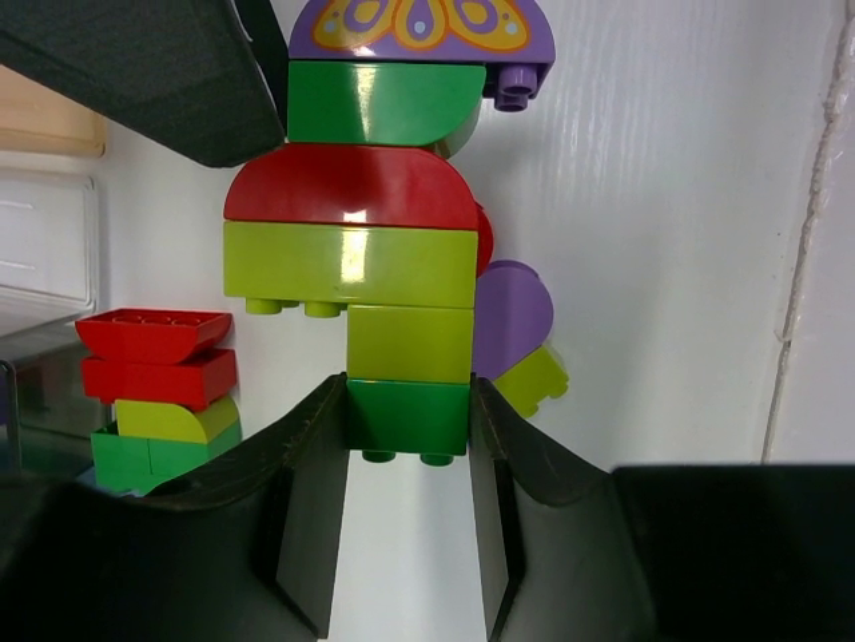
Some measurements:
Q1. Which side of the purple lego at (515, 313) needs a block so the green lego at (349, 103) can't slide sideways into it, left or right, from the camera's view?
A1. Left.

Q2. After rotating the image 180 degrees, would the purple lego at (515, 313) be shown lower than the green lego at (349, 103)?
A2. No.

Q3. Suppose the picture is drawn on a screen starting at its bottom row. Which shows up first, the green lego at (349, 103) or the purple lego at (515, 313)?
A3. The purple lego.

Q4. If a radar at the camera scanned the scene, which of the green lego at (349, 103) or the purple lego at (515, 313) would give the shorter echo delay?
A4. The green lego.

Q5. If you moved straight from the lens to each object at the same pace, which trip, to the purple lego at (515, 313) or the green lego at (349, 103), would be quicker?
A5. The green lego.

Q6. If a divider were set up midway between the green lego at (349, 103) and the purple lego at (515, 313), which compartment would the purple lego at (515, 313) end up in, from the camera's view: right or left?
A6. Right.

